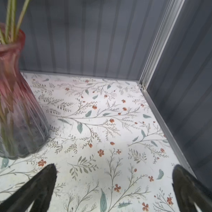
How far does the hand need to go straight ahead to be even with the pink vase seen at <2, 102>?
About 9.4cm.
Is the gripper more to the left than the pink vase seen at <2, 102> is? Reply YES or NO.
NO.
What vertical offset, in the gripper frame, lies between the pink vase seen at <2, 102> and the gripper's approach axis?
Up by 1.1cm.
